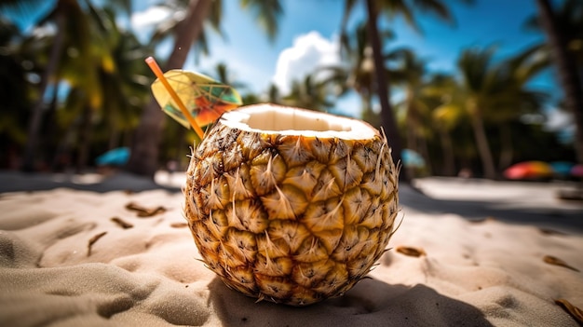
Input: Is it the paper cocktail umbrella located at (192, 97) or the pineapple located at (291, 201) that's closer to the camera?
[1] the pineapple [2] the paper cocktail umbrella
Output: [1] the pineapple
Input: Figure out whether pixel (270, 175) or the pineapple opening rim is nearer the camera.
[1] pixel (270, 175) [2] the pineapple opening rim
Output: [1] pixel (270, 175)
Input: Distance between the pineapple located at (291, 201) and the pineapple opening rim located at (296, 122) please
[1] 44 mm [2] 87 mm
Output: [2] 87 mm
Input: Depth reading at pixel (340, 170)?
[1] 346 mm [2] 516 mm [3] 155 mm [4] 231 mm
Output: [3] 155 mm
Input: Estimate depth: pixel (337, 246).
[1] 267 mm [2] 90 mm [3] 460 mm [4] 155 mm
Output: [4] 155 mm
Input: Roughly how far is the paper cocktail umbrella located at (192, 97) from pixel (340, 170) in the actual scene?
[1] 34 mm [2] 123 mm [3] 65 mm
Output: [2] 123 mm
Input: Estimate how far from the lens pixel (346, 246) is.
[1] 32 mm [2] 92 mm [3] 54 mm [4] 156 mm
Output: [4] 156 mm
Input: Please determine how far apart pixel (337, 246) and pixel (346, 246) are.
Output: 5 mm
